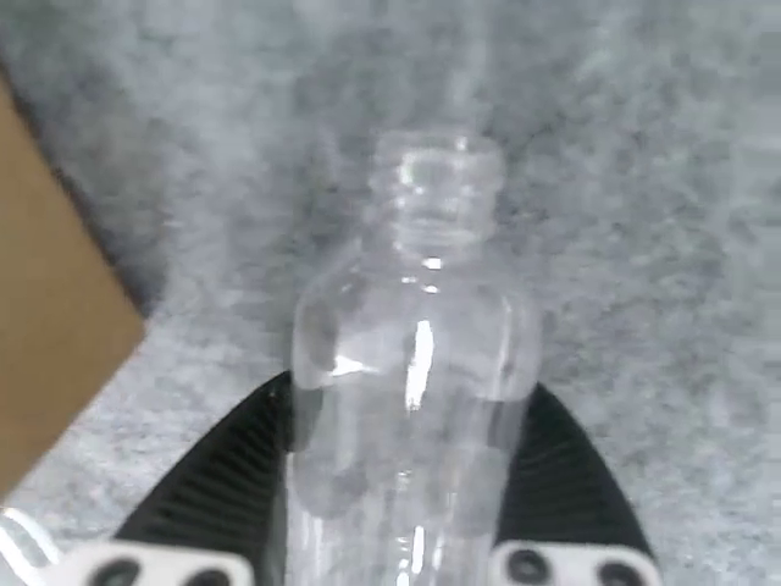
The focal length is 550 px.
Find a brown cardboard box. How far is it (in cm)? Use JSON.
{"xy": [68, 320], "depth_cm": 10.6}
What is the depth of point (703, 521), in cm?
14.4
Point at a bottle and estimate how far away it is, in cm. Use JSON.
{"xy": [416, 332], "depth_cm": 11.2}
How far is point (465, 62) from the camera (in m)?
0.10
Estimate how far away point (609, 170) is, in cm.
10.4
